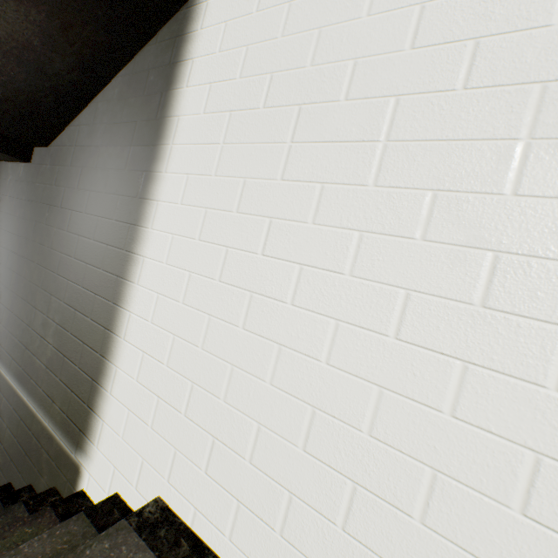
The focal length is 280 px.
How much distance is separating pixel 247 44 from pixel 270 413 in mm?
1742

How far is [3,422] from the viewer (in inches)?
91.4

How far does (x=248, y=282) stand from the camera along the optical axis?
1236 mm

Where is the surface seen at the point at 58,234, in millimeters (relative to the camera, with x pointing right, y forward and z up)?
(-1728, 2189, 352)

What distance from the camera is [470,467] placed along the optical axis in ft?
2.59

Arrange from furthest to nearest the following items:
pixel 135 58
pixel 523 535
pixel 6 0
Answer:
pixel 135 58, pixel 6 0, pixel 523 535

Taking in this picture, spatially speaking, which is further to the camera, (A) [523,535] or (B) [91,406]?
(B) [91,406]

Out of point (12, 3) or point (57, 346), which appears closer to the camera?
point (12, 3)

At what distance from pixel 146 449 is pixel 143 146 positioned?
1.74 m

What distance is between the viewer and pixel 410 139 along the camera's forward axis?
0.96 meters

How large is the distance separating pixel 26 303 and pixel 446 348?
3028 mm

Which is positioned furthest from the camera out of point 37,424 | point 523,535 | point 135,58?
point 37,424

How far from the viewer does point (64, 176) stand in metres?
2.25

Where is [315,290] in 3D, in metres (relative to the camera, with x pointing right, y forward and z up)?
(0.14, 1.08, -0.05)

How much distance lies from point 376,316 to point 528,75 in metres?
0.84

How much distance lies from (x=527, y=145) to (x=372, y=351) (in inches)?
29.9

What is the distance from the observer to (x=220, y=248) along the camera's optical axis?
1.34 meters

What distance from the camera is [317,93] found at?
116cm

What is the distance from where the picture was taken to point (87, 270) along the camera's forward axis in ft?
6.30

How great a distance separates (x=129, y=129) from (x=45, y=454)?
230cm

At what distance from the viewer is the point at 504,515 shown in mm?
743

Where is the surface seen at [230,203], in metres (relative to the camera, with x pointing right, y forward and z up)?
(-0.23, 1.34, 0.36)
